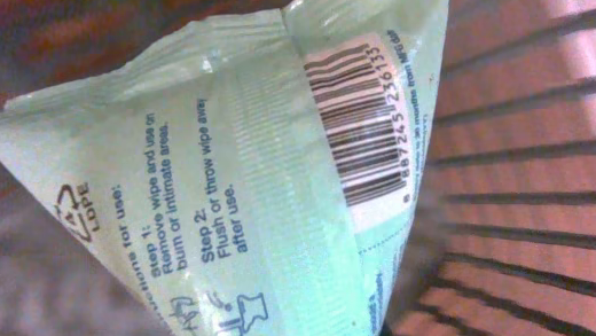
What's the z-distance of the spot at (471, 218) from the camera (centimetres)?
Roughly 29.7 cm from the viewpoint.

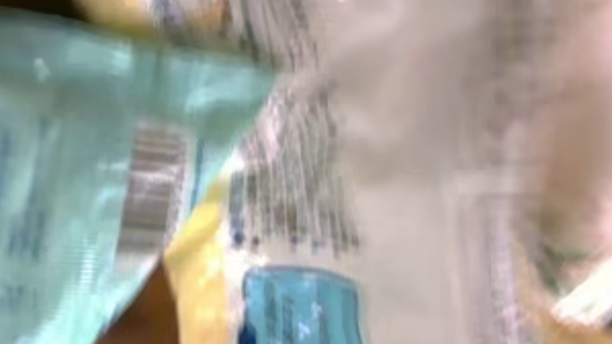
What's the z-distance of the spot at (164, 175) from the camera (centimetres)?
Roughly 11.9 cm from the viewpoint.

